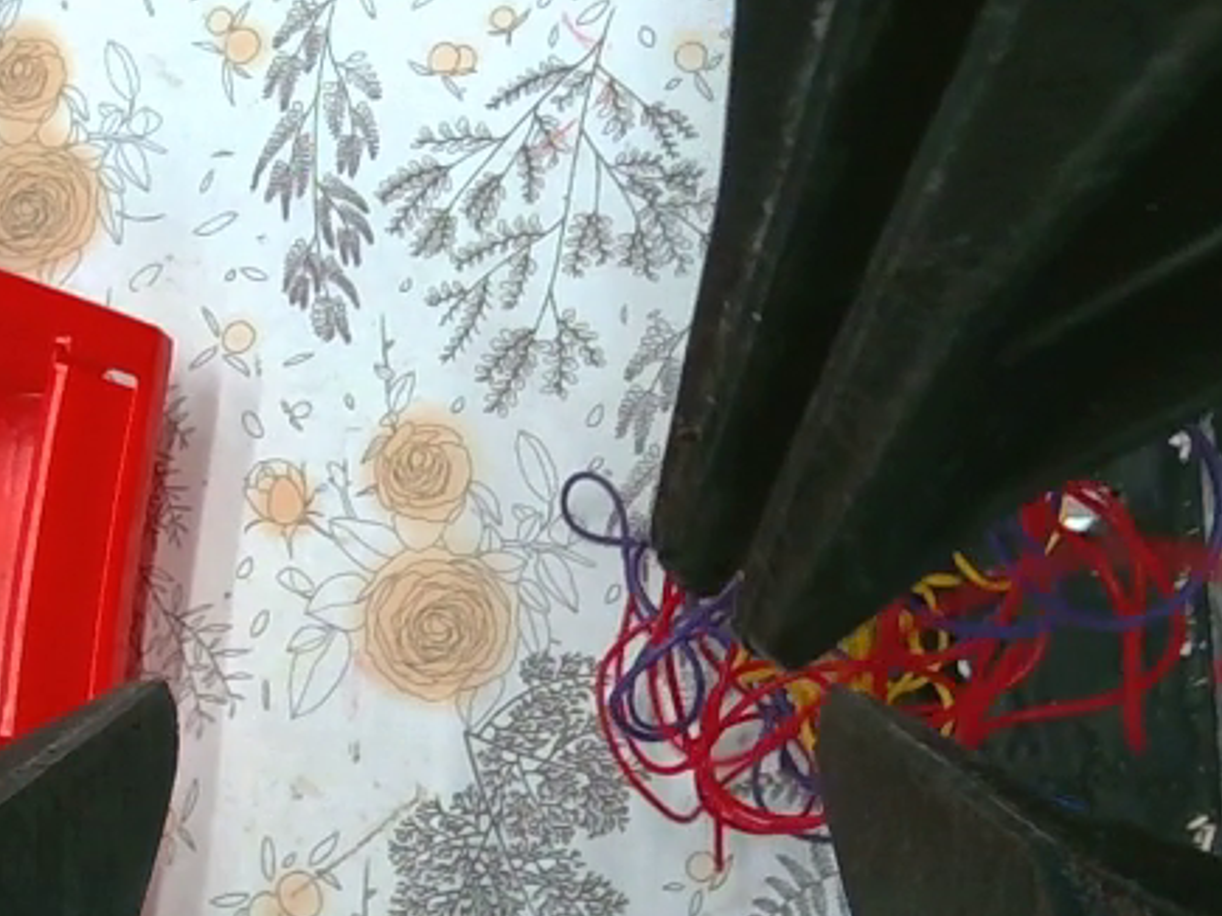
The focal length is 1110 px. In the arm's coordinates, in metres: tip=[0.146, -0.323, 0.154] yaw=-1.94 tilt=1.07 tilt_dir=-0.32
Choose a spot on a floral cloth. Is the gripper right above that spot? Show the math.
Floral cloth: at (389, 147)
Going straight down, the gripper lands at: (547, 749)
Error right in the picture ≈ -0.044 m
Error up in the picture ≈ 0.167 m
Picture right, in the arm's axes = (cos(yaw), sin(yaw)) = (cos(-1.94), sin(-1.94)) = (-0.361, -0.933)
Picture up, in the arm's axes = (-sin(yaw), cos(yaw)) = (0.933, -0.361)
Move = error right × picture right + error up × picture up = -0.044 × (-0.361, -0.933) + 0.167 × (0.933, -0.361) = (0.172, -0.019) m
Target = tip + move = (0.146, -0.323) + (0.172, -0.019) = (0.318, -0.342) m
Length of the move = √(0.172² + (-0.019)²) = 0.173 m
Lined up (within 0.02 m)? 0.173 ≥ 0.02, so no
